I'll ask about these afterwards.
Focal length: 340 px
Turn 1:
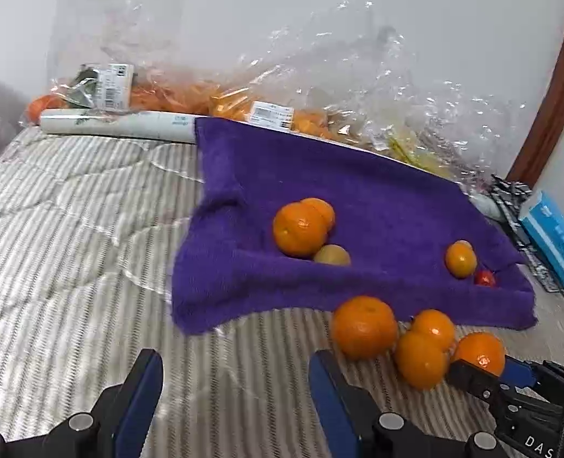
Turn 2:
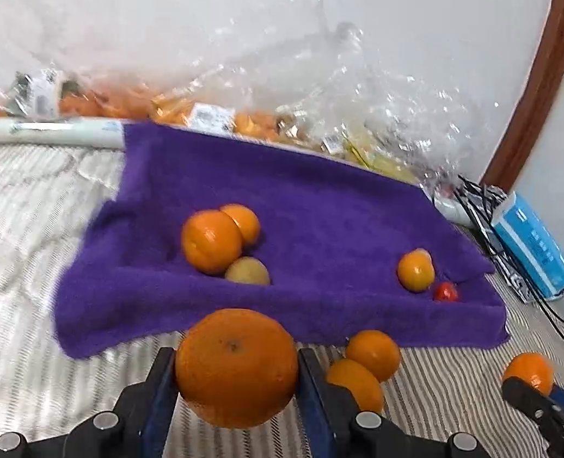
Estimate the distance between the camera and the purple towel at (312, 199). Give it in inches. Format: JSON {"estimate_in": 14}
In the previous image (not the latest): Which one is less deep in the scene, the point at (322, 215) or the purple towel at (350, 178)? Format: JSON {"estimate": "point at (322, 215)"}
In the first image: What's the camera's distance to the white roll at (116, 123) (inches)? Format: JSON {"estimate_in": 13}
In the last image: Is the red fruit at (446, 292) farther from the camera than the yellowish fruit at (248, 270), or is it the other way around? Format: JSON {"estimate": "red fruit"}
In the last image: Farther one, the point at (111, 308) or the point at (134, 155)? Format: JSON {"estimate": "point at (134, 155)"}
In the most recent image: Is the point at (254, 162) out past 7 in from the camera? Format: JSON {"estimate": true}
